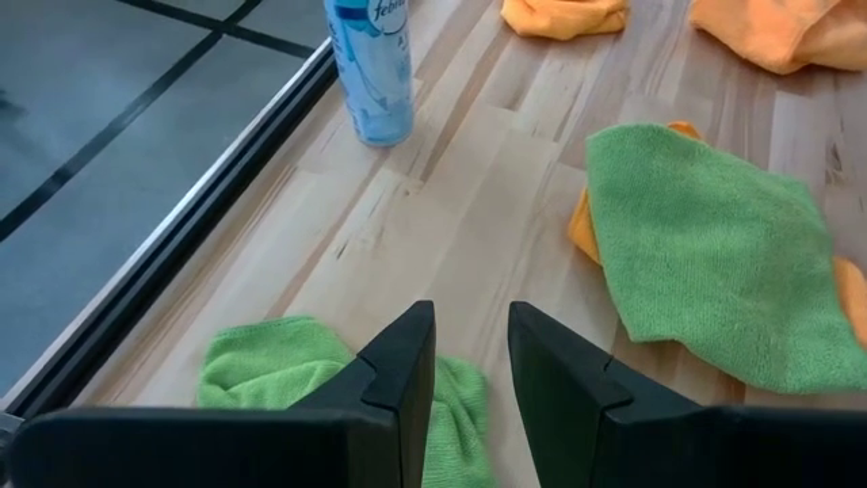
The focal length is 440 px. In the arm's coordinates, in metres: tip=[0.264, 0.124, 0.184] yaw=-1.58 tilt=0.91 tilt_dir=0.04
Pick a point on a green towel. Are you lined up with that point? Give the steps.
Green towel: at (714, 239)
Where the gripper would land, going straight down: (471, 438)
Error right in the picture ~ 0.163 m
Error up in the picture ~ 0.116 m
Picture right, in the arm's axes = (cos(yaw), sin(yaw)) = (cos(-1.58), sin(-1.58)) = (-0.009, -1.000)
Picture up, in the arm's axes = (-sin(yaw), cos(yaw)) = (1.000, -0.009)
Move = error right * picture right + error up * picture up = 0.163 * (-0.009, -1.000) + 0.116 * (1.000, -0.009) = (0.115, -0.164) m
Goal = tip + move = (0.264, 0.124) + (0.115, -0.164) = (0.379, -0.040) m
Length of the move = sqrt(0.115**2 + (-0.164)**2) = 0.200 m
Lined up (within 0.02 m)? 0.200 >= 0.02, so no
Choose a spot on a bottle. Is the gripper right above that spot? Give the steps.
Bottle: at (366, 21)
Where the gripper would land, going straight down: (471, 438)
Error right in the picture ~ -0.062 m
Error up in the picture ~ 0.241 m
Picture right, in the arm's axes = (cos(yaw), sin(yaw)) = (cos(-1.58), sin(-1.58)) = (-0.009, -1.000)
Picture up, in the arm's axes = (-sin(yaw), cos(yaw)) = (1.000, -0.009)
Move = error right * picture right + error up * picture up = -0.062 * (-0.009, -1.000) + 0.241 * (1.000, -0.009) = (0.242, 0.060) m
Goal = tip + move = (0.264, 0.124) + (0.242, 0.060) = (0.506, 0.184) m
Length of the move = sqrt(0.242**2 + 0.060**2) = 0.249 m
Lined up (within 0.02 m)? 0.249 >= 0.02, so no
